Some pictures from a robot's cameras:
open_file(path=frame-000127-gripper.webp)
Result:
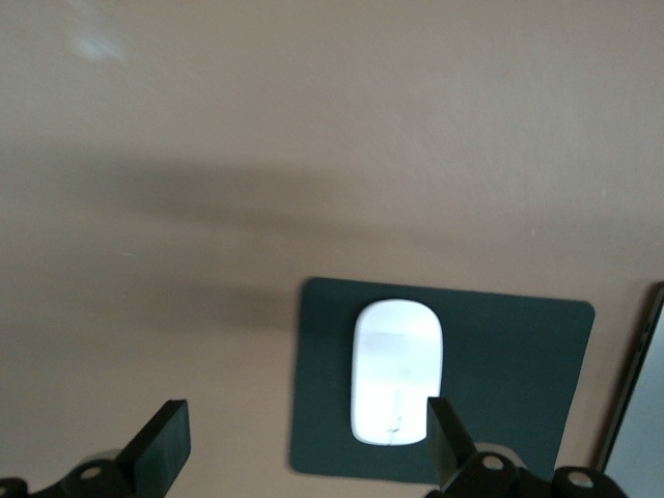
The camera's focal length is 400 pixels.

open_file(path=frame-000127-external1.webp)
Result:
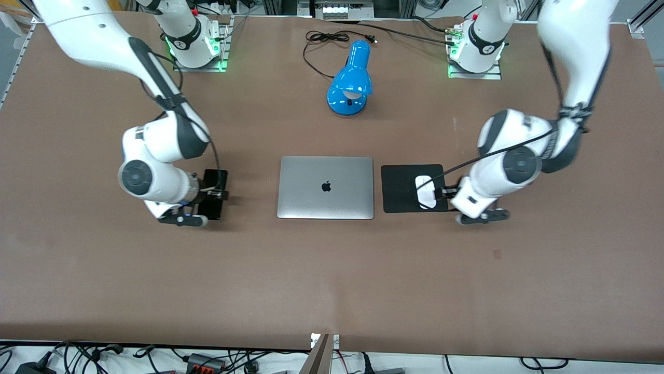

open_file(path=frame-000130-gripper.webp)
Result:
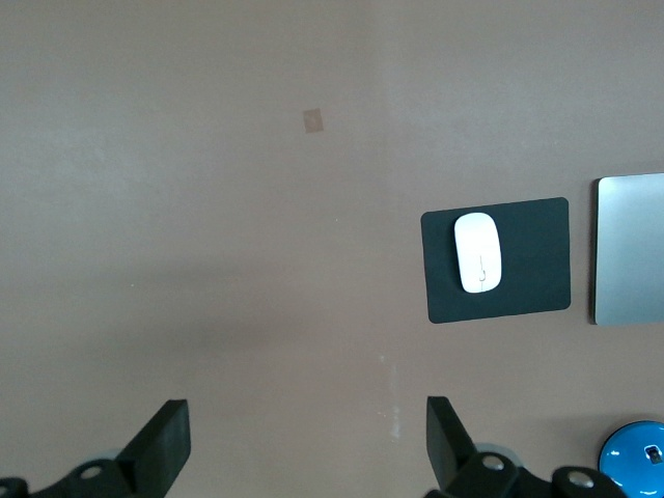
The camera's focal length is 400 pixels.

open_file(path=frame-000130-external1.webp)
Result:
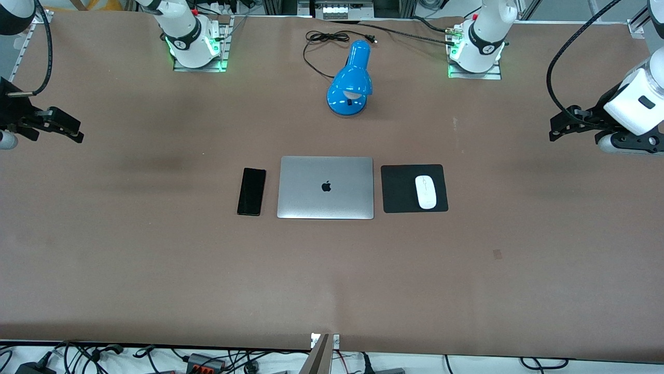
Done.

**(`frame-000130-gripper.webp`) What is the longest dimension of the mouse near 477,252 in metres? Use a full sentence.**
The span of the mouse near 477,252 along its longest direction is 0.112 m.

